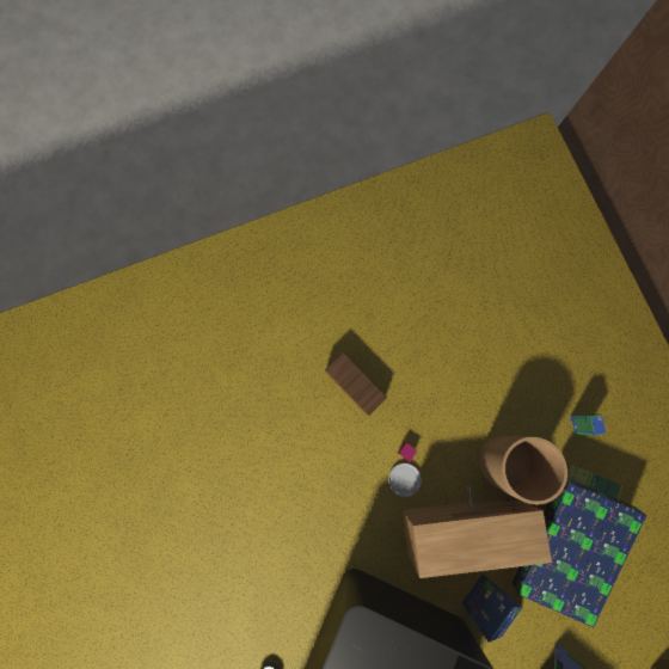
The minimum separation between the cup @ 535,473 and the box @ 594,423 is 0.08 m.
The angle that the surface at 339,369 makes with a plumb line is 90°.
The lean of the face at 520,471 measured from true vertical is 89°.
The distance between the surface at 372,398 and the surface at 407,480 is 0.15 m.
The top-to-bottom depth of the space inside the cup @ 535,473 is 0.11 m.
